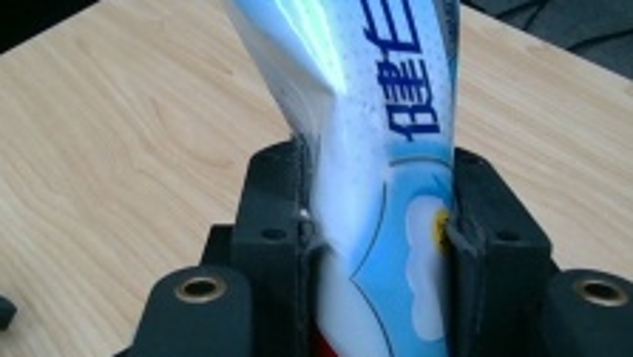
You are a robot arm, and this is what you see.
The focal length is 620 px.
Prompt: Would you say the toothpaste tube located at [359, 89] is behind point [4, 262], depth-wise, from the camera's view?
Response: No.

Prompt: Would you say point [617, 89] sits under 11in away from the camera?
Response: No.

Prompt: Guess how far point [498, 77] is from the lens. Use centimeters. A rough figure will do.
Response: 44cm.

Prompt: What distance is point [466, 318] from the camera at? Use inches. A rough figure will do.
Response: 3in.

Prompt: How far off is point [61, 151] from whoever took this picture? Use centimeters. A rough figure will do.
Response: 43cm.

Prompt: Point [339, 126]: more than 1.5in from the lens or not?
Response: Yes.

